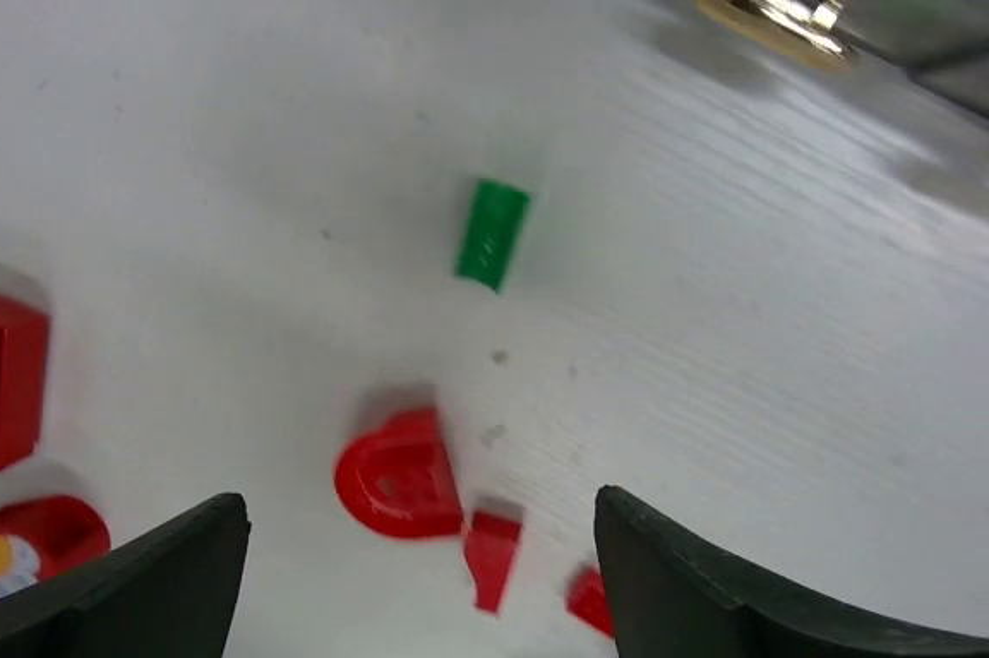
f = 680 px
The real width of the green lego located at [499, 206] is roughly 1.5cm.
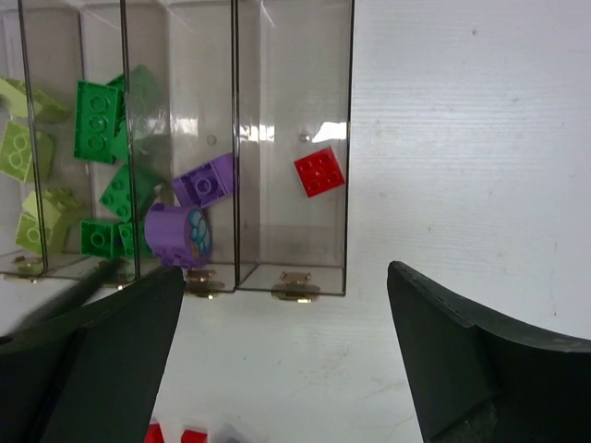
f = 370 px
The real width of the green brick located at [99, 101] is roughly 3.6cm.
